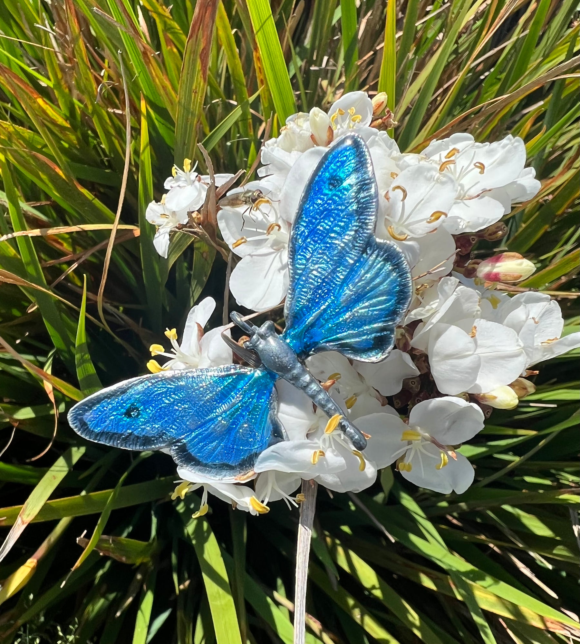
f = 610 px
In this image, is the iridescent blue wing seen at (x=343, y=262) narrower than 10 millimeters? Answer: no
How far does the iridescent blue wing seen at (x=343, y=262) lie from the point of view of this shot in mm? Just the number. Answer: 141
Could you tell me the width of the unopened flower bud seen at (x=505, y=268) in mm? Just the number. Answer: 8
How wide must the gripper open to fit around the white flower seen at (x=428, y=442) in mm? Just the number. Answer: 28
